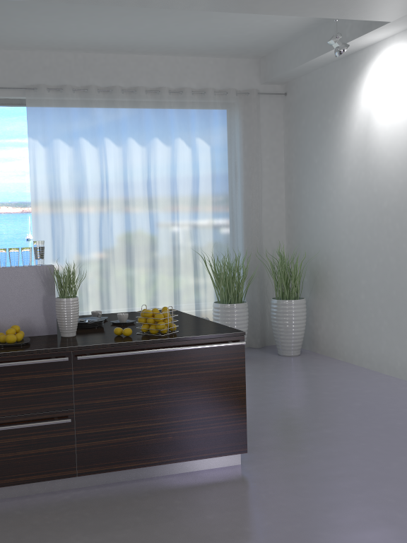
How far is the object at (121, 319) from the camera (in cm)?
440.0
